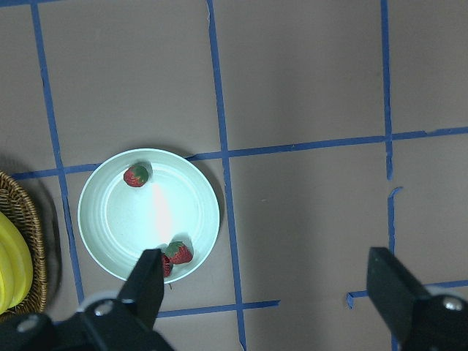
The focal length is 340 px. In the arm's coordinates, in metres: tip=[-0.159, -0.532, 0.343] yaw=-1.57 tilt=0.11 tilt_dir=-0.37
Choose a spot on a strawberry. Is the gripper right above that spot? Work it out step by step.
Strawberry: at (178, 252)
Spot straight below the gripper: (244, 176)
Offset right in the image ≈ -0.094 m
Offset up in the image ≈ -0.103 m
Image right, in the arm's axes = (cos(yaw), sin(yaw)) = (cos(-1.57), sin(-1.57)) = (0.001, -1.000)
Image up, in the arm's axes = (-sin(yaw), cos(yaw)) = (1.000, 0.001)
Move = offset right × image right + offset up × image up = -0.094 × (0.001, -1.000) + (-0.103) × (1.000, 0.001) = (-0.103, 0.094) m
New position = tip + move = (-0.159, -0.532) + (-0.103, 0.094) = (-0.262, -0.438) m
Distance to move = √((-0.103)² + 0.094²) = 0.139 m
Lined up (within 0.02 m)? 0.139 ≥ 0.02, so no
